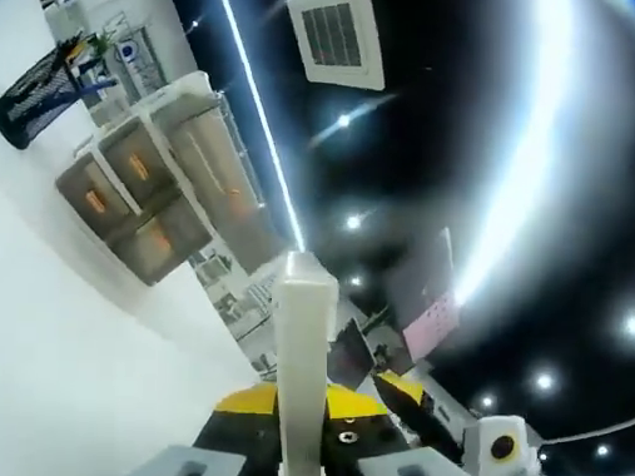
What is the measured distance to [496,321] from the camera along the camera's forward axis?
100.51 inches

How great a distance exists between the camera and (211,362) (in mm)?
404

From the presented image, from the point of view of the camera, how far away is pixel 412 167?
2.531 m

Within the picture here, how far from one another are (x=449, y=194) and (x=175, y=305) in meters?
2.546

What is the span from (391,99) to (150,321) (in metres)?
2.572

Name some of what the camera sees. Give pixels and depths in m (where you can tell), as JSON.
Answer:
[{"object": "white desk", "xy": [9, 356]}, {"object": "black mesh pen cup", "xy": [44, 93]}, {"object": "flat translucent white pouch", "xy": [302, 320], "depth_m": 0.070}]

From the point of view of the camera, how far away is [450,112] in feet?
6.067

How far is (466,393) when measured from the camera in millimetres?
3582

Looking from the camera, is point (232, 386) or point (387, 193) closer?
point (232, 386)

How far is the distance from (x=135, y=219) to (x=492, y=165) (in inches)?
93.66

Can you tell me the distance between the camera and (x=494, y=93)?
143.6 centimetres

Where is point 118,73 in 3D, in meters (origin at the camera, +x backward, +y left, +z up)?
(-2.874, 3.296, 2.947)

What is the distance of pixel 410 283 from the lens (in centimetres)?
90.2

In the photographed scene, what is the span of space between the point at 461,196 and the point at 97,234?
2.634 m

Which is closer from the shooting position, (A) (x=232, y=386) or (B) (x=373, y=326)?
(A) (x=232, y=386)

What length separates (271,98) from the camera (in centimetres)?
344.5

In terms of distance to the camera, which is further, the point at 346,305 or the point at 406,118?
the point at 346,305

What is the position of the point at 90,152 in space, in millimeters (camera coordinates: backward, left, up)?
(-200, 246, 103)
